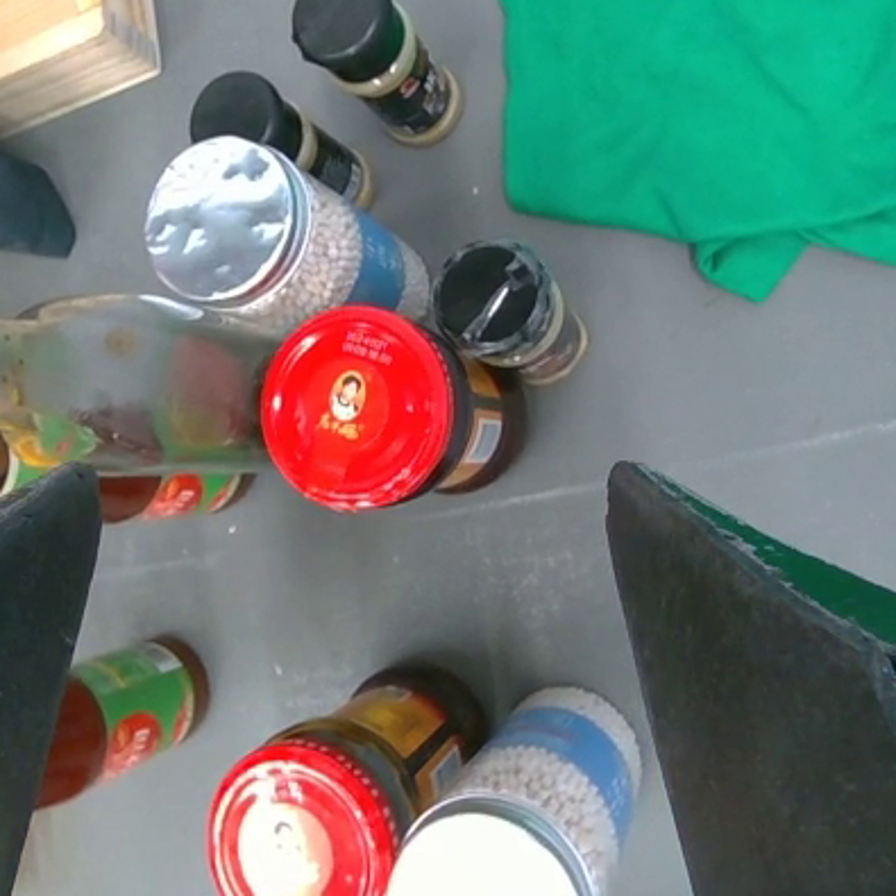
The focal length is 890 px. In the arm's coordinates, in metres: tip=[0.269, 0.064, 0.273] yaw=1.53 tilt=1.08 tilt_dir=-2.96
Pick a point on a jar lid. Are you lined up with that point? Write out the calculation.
Jar lid: at (357, 386)
Where the gripper would land, going straight down: (584, 498)
Gap right in the picture ≈ -0.050 m
Gap up in the picture ≈ 0.034 m
Picture right, in the arm's axes = (cos(yaw), sin(yaw)) = (cos(1.53), sin(1.53)) = (0.041, 0.999)
Picture up, in the arm's axes = (-sin(yaw), cos(yaw)) = (-0.999, 0.041)
Move = gap right · picture right + gap up · picture up = -0.050 · (0.041, 0.999) + 0.034 · (-0.999, 0.041) = (-0.036, -0.049) m
Target = tip + move = (0.269, 0.064) + (-0.036, -0.049) = (0.233, 0.015) m
Length of the move = √((-0.036)² + (-0.049)²) = 0.061 m
Lined up (within 0.02 m)? 0.061 ≥ 0.02, so no
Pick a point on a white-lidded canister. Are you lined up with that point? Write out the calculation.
White-lidded canister: at (534, 822)
Where the gripper would land, going straight down: (584, 498)
Gap right in the picture ≈ 0.004 m
Gap up in the picture ≈ -0.091 m
Picture right, in the arm's axes = (cos(yaw), sin(yaw)) = (cos(1.53), sin(1.53)) = (0.041, 0.999)
Picture up, in the arm's axes = (-sin(yaw), cos(yaw)) = (-0.999, 0.041)
Move = gap right · picture right + gap up · picture up = 0.004 · (0.041, 0.999) + (-0.091) · (-0.999, 0.041) = (0.091, 0.000) m
Target = tip + move = (0.269, 0.064) + (0.091, 0.000) = (0.360, 0.064) m
Length of the move = √(0.091² + 0.000²) = 0.091 m
Lined up (within 0.02 m)? 0.091 ≥ 0.02, so no
